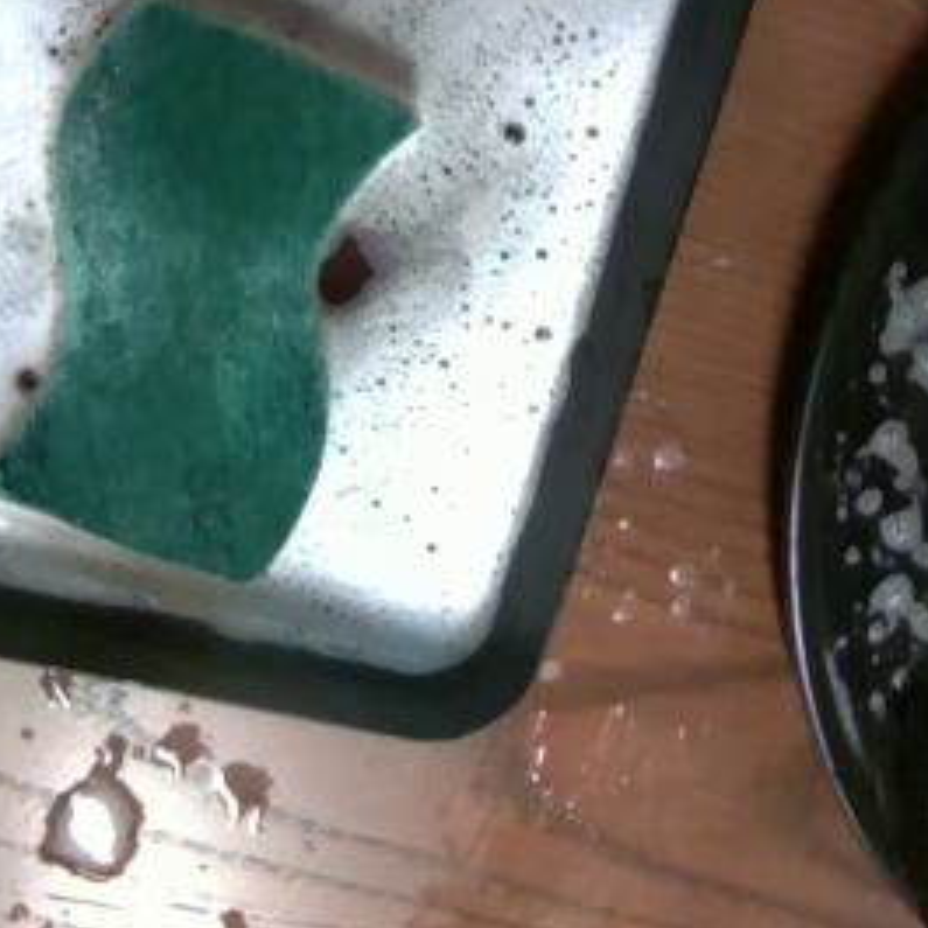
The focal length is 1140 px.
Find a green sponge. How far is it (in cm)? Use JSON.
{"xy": [222, 141], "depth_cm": 24.4}
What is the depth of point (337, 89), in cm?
24.9
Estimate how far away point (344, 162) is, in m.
0.25
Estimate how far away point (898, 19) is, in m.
0.30
